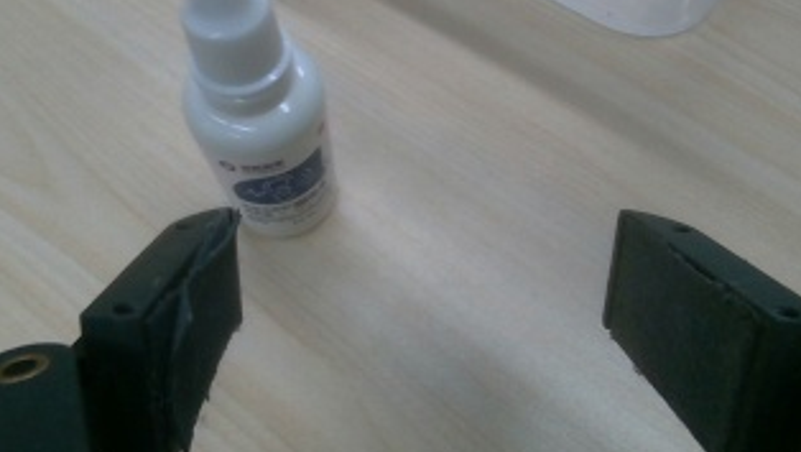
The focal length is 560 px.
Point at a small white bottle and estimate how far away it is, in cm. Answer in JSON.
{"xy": [253, 88], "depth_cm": 10.4}
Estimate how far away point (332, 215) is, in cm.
15.9
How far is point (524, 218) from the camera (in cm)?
15.8
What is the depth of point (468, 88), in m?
0.176
